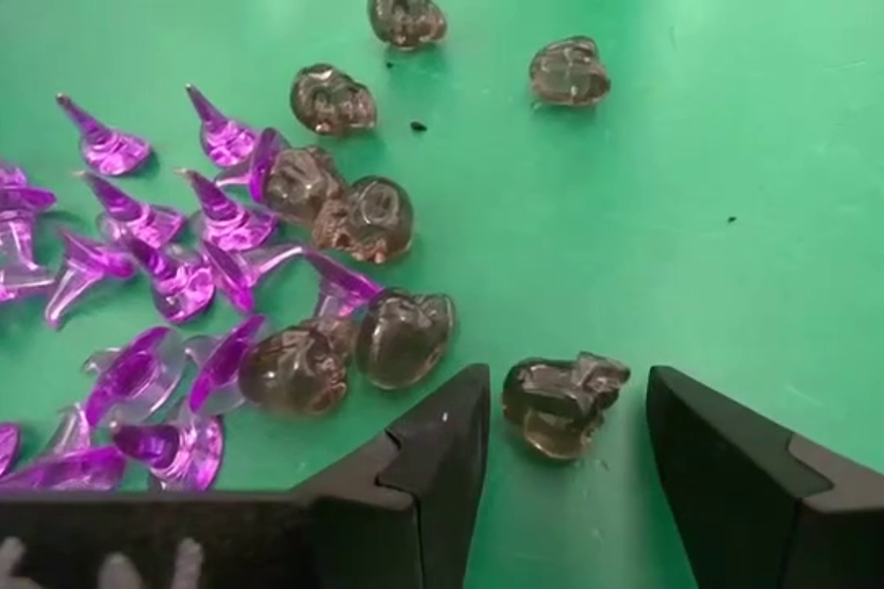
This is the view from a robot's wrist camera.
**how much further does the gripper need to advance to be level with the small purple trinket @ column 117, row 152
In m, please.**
0.062 m along the approach axis.

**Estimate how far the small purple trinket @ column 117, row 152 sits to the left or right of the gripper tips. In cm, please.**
Roughly 12.8 cm to the left for the small purple trinket @ column 117, row 152.

